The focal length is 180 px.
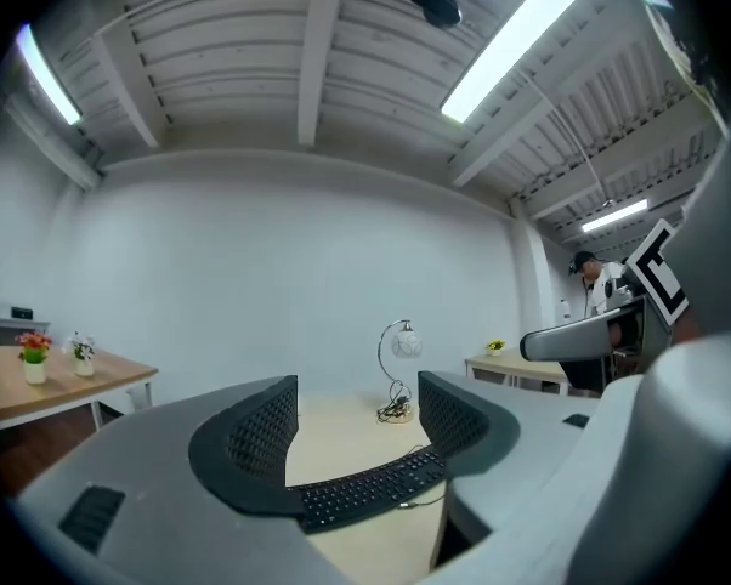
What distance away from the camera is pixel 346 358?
136.7cm

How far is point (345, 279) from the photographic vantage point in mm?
1456

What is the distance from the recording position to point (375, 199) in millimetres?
1654

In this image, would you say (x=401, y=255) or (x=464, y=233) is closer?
(x=401, y=255)

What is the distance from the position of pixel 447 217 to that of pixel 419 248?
2.063ft

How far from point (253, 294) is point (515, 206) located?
3758 mm

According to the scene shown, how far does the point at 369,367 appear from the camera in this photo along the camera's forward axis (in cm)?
140.9

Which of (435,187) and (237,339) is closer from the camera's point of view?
(237,339)

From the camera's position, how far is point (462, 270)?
185.6 centimetres

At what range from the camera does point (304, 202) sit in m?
1.436

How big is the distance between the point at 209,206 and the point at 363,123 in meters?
1.669

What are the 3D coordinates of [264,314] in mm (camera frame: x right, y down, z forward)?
(-740, 169, 1239)

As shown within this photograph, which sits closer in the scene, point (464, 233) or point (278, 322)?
point (278, 322)

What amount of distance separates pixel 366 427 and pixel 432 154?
8.571ft

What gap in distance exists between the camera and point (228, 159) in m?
1.255

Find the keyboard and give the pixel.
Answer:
(372, 488)

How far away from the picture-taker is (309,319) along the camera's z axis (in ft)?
4.368

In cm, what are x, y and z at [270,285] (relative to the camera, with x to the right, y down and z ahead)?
(-71.1, -4.6, 127.8)
